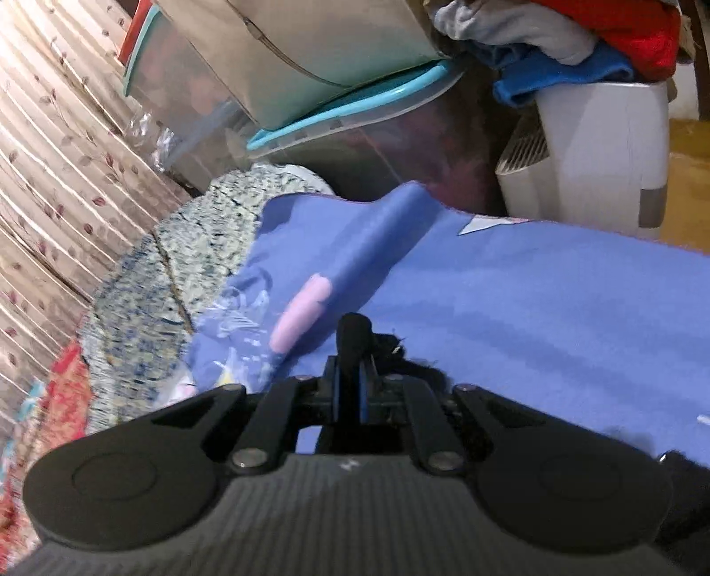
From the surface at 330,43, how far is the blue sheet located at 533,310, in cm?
~28.1 centimeters
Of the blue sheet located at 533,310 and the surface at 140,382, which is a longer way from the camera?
the surface at 140,382
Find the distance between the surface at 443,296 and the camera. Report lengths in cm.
~29.3 centimeters
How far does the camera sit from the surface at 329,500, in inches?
~1.8 inches
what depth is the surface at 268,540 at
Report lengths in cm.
~3.5 centimeters
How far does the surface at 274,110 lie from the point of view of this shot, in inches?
~13.1 inches
